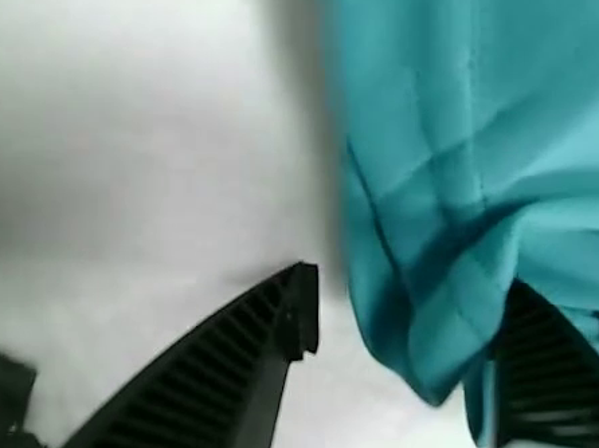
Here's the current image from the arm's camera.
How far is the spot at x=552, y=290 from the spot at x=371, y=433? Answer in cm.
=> 5.7 centimeters
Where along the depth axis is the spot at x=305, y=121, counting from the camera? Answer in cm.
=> 10.9 centimeters
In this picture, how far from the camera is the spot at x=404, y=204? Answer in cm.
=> 12.1 centimeters
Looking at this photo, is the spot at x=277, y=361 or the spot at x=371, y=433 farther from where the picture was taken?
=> the spot at x=371, y=433
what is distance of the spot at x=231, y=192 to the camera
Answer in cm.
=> 11.7 centimeters
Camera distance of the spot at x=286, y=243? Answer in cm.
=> 12.3 centimeters
